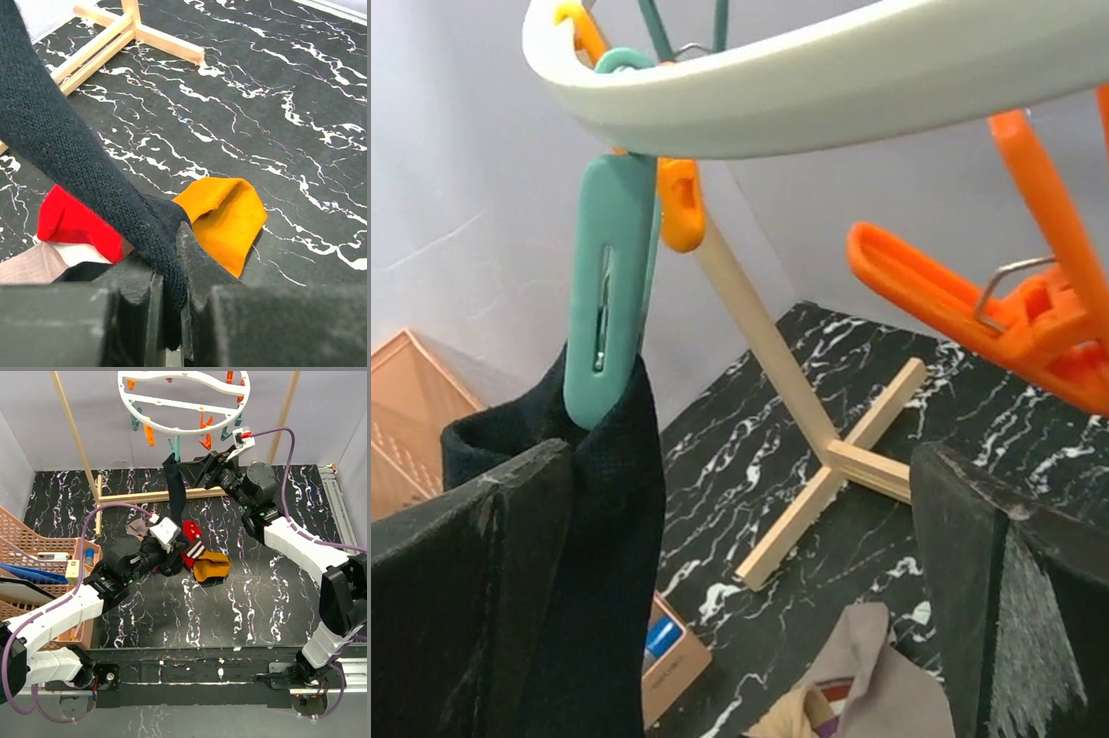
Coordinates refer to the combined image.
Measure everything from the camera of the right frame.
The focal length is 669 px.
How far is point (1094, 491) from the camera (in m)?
0.50
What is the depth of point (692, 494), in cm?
70.1
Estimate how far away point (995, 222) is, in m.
0.55
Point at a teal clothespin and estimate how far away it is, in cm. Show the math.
Location: (611, 294)
Opposite edges: (602, 418), (623, 156)
Size in pixels = sqrt((623 - 602)^2 + (418 - 156)^2) = 263 px
Physical size: about 5.3 cm
Distance from the camera = focal length * physical size / size in pixels = 669 * 5.3 / 263 = 13.5 cm
